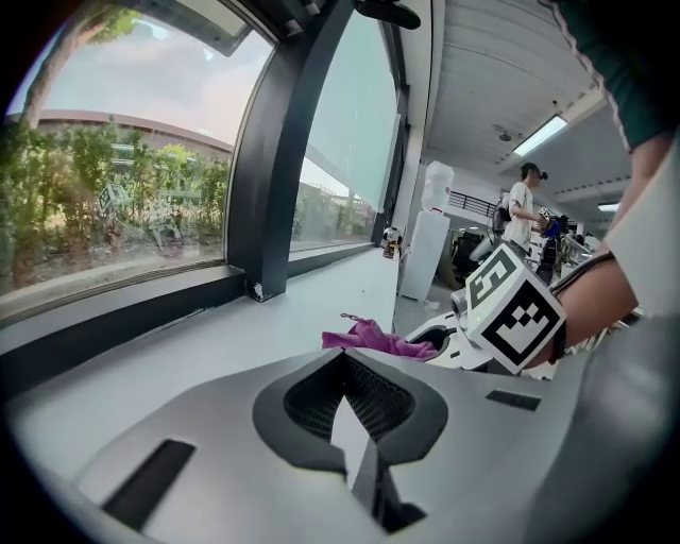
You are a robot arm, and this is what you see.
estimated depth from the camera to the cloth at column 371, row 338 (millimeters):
183
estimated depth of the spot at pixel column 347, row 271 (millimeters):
630
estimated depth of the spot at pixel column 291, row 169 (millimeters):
256
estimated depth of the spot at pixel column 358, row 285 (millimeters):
506
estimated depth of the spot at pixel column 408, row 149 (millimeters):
2224
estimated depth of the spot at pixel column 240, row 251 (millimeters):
282
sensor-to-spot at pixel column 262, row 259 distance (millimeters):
265
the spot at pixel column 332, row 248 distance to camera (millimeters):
784
